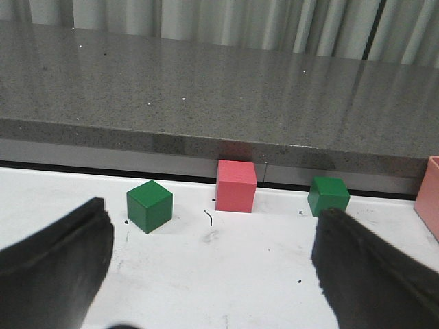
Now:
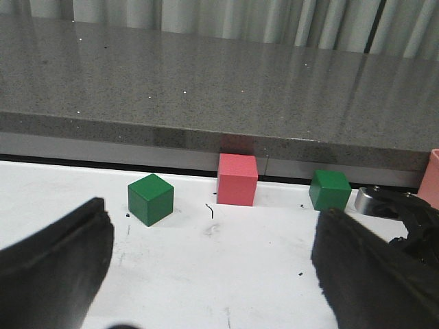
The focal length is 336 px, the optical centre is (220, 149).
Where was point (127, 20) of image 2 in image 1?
[126, 27]
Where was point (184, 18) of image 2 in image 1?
[183, 25]
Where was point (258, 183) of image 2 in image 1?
[257, 189]
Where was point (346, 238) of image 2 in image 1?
on the gripper
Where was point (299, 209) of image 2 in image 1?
[298, 216]
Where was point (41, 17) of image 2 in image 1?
[41, 24]
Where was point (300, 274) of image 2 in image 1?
[299, 281]
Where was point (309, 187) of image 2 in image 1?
[307, 193]
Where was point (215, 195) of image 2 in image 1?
[214, 201]
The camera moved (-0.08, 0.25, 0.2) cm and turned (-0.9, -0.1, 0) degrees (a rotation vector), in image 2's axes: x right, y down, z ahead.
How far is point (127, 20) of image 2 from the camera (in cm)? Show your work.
In image 1: (126, 27)
Lens distortion: small
Corrected for the turn = (126, 27) rotated by (0.9, 0.1, 0) degrees = (126, 21)
Parallax in x = 126 − 127 = -1 px, too small to triangulate
Estimated depth ≈ 106.2 cm
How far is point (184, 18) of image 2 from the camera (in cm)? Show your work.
In image 1: (183, 25)
Lens distortion: small
Corrected for the turn = (183, 25) rotated by (0.9, 0.1, 0) degrees = (183, 19)
Parallax in x = 183 − 184 = -1 px, too small to triangulate
Estimated depth ≈ 106.7 cm
